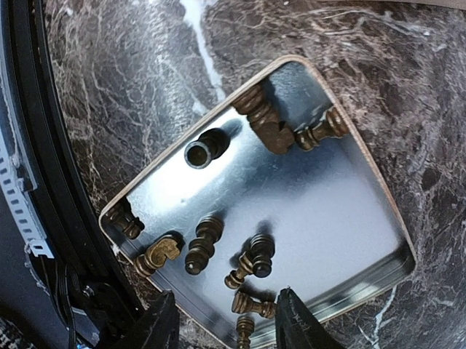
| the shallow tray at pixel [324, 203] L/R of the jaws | right |
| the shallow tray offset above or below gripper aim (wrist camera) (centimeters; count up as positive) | +1.1 |
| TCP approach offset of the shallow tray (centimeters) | 5.9 |
